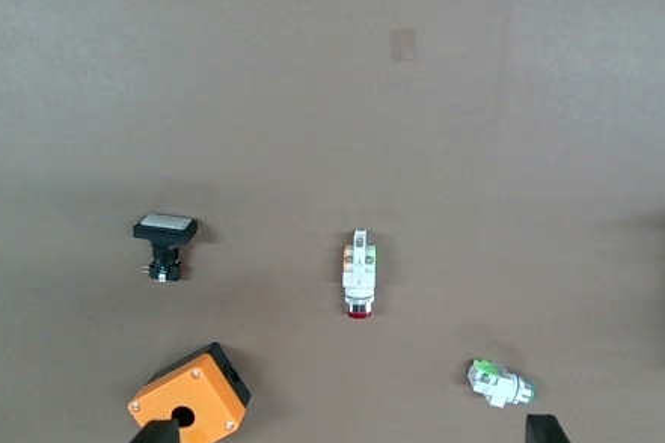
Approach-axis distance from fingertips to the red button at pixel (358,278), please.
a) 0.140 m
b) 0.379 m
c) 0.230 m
b
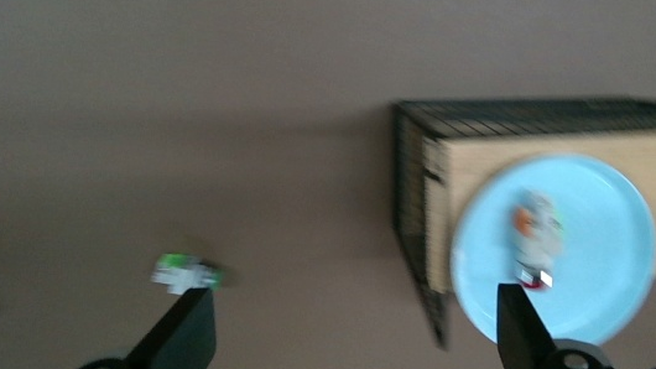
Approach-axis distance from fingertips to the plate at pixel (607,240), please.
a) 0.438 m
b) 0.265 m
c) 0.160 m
b
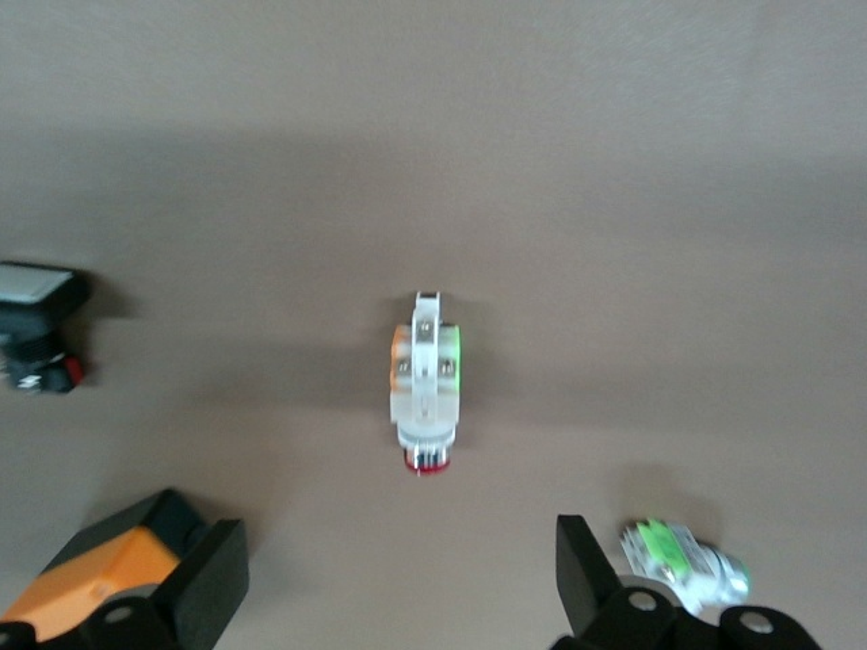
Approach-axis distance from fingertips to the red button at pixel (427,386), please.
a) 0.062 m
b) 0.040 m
a
